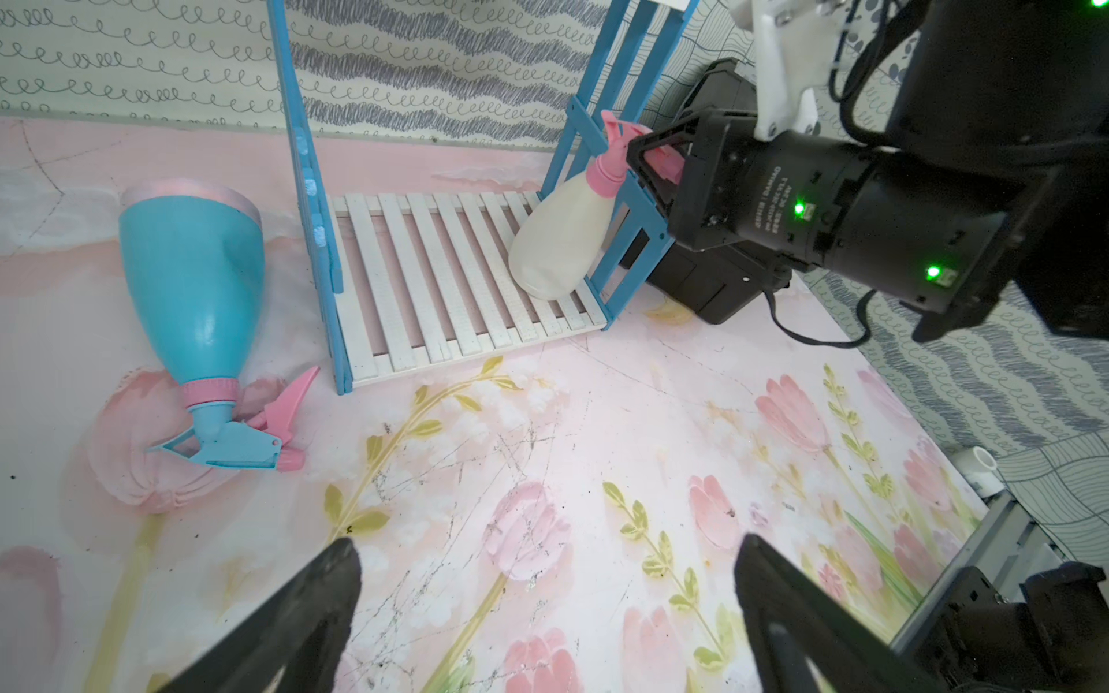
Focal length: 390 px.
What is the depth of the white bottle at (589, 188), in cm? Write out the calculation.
Real size ≈ 18.5 cm
Opposite edges: (528, 293), (628, 122)
Size in the image = √((628 - 528)² + (293 - 122)²) = 198 px
Distance = focal length · real size / size in the image = 390 · 18.5 / 198 = 36.4 cm
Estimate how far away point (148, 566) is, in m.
0.235
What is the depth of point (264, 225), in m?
0.386
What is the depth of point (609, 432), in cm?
39.7
